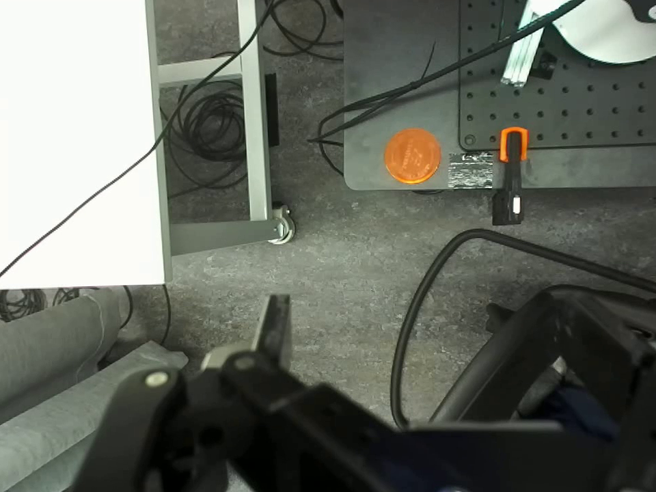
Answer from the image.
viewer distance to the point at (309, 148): 1418 millimeters
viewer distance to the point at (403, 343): 1377 millimeters
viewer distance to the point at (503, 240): 1292 millimeters
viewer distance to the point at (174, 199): 1544 millimeters
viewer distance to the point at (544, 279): 1286 millimeters
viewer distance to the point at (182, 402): 107 millimeters
